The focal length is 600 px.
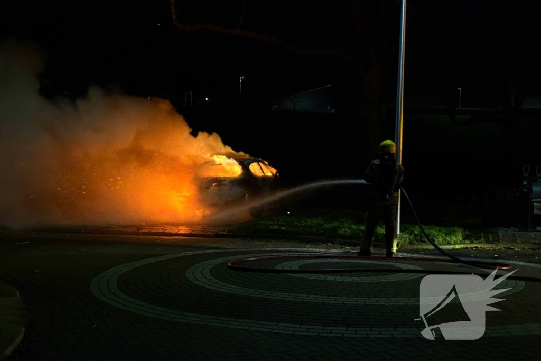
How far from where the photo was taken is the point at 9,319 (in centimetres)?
625

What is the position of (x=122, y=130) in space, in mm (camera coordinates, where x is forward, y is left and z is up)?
(16969, 4222, 1430)

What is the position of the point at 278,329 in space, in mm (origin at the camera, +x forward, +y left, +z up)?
(6234, -86, -1560)

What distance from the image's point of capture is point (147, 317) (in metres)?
6.67

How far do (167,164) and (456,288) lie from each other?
34.0 feet

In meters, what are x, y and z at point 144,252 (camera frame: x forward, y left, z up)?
(11.09, 2.35, -1.34)

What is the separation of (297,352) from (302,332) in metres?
0.64

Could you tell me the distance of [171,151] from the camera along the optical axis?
56.4 feet

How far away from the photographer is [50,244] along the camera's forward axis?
11875 millimetres

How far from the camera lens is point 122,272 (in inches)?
359

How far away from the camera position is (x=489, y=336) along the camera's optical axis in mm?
6031

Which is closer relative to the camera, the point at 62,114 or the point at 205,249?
the point at 205,249

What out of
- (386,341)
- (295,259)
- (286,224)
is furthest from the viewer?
(286,224)

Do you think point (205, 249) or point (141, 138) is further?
point (141, 138)

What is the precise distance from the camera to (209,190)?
50.9ft

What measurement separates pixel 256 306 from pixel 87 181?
34.0 ft

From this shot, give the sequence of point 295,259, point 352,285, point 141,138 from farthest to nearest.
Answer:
point 141,138, point 295,259, point 352,285

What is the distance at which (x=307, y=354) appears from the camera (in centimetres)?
541

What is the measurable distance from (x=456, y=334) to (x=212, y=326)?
2535 millimetres

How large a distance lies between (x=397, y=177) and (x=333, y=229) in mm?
3974

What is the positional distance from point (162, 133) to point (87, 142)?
7.21 ft

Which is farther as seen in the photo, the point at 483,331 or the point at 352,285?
the point at 352,285

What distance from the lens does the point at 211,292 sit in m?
7.86
